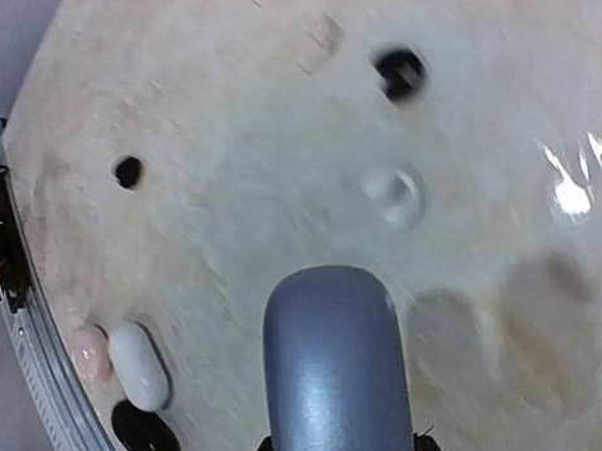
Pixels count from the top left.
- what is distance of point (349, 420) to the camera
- 69 mm
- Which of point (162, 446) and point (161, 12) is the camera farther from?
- point (161, 12)
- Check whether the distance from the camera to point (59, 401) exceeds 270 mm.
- yep
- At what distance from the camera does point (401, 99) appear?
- 206 mm
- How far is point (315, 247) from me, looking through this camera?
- 230 mm
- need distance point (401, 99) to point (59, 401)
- 445 mm
